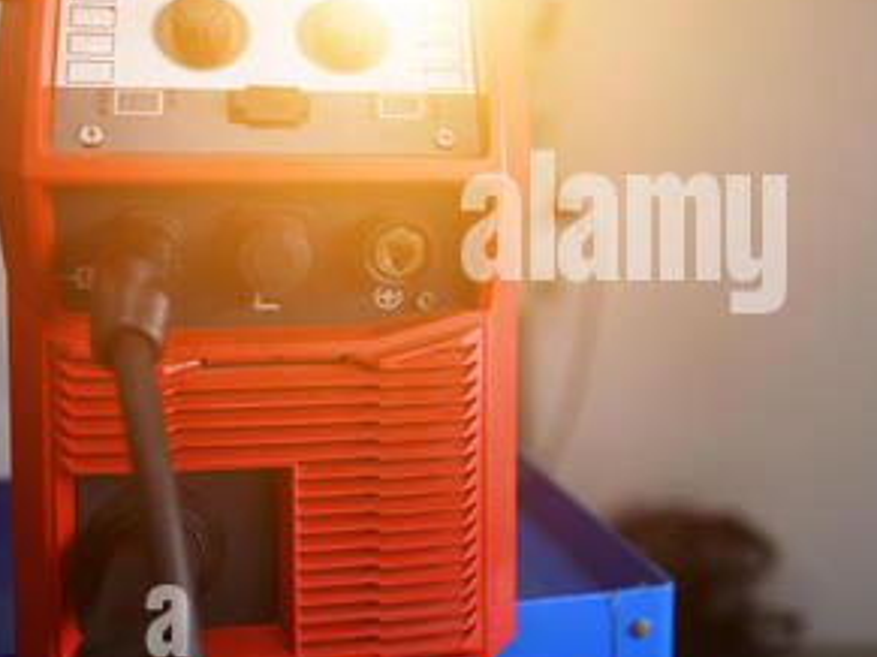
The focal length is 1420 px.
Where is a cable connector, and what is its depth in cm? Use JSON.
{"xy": [134, 284], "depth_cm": 55.1}
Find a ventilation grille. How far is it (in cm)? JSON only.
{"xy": [342, 477], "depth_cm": 61.3}
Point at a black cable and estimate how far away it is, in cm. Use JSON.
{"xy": [143, 417], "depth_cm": 53.2}
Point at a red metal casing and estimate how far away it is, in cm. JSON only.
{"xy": [263, 393], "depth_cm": 59.7}
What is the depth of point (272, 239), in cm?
58.9
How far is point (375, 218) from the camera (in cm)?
61.8
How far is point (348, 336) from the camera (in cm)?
61.2
